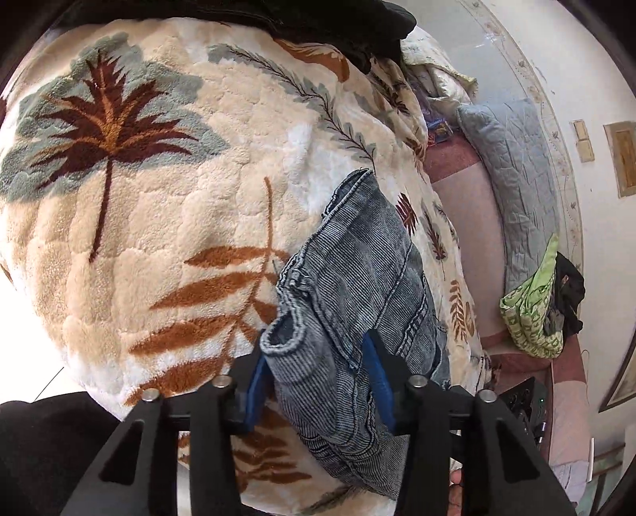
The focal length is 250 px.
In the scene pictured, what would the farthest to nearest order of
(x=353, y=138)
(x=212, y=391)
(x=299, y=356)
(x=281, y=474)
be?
(x=353, y=138), (x=281, y=474), (x=299, y=356), (x=212, y=391)

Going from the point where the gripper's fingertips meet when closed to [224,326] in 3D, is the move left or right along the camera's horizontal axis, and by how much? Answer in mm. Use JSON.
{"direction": "left", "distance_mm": 43}

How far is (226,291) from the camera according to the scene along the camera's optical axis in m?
0.109

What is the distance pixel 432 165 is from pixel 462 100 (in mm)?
231

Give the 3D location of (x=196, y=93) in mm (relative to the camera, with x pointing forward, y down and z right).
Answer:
(106, -110, -74)

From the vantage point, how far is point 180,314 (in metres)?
0.093

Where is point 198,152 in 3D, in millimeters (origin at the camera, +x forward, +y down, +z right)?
(107, -64, -62)

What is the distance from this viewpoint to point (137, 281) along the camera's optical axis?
82mm

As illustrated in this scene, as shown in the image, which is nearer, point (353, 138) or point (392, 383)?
point (392, 383)

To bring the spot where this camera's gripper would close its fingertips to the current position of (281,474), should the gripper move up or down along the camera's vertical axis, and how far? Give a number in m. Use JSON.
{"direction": "down", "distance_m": 0.094}

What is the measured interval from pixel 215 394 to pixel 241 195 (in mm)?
99

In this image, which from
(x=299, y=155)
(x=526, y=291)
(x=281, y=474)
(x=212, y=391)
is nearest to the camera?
(x=212, y=391)

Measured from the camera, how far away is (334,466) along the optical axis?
0.108 metres

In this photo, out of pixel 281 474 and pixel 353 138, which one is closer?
pixel 281 474

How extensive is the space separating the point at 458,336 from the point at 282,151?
477mm

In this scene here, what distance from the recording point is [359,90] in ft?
0.945

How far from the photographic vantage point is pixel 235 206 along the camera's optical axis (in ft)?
0.394

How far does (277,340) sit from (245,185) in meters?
0.085

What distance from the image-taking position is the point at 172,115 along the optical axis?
0.095 m

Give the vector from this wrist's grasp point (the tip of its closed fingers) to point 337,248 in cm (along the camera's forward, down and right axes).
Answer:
(1.0, -4.9, 1.2)

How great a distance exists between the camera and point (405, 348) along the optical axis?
15.2cm

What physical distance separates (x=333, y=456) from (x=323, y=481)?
0.062 metres

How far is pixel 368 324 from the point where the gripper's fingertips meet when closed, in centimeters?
3.1

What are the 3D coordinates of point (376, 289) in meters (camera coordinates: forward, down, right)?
(0.150, 0.010, 0.037)

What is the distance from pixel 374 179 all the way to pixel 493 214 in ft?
2.098

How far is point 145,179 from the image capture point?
85mm
